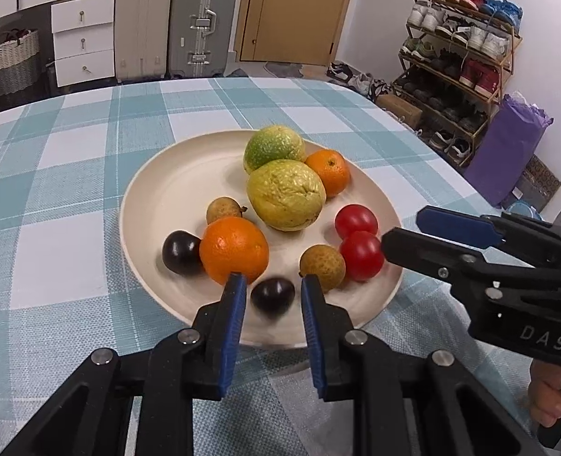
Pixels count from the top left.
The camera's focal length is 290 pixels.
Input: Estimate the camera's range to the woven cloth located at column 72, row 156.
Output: 22.4 cm.
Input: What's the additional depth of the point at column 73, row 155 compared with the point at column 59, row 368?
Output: 11.7 cm.
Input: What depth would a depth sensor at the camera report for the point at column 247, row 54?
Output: 192.7 cm.
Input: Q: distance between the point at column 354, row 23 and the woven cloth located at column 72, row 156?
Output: 256.7 cm.
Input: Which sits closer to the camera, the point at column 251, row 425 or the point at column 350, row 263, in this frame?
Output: The point at column 251, row 425.
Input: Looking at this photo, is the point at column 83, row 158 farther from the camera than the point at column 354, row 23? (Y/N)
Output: N.
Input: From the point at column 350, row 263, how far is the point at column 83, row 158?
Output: 25.5 cm.
